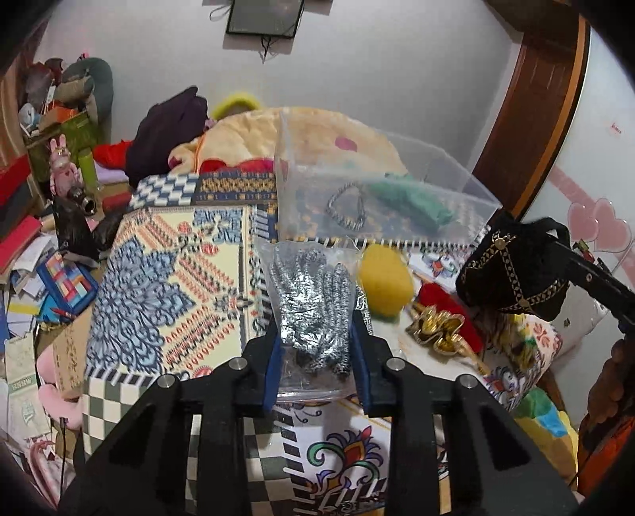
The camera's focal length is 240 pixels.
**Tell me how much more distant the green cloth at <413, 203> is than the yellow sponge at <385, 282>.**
6.1 cm

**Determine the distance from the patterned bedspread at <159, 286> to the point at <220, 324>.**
6.2 cm

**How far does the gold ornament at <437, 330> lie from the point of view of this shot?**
14.5 cm

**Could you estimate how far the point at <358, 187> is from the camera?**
18.8 cm

